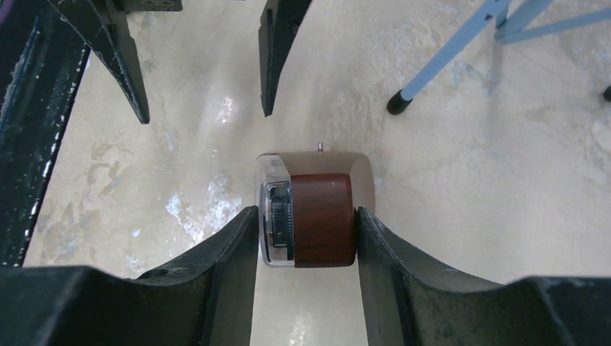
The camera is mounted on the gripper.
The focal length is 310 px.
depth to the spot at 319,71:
0.35 metres.
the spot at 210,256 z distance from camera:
0.09 metres.
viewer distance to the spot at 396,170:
0.33 metres.
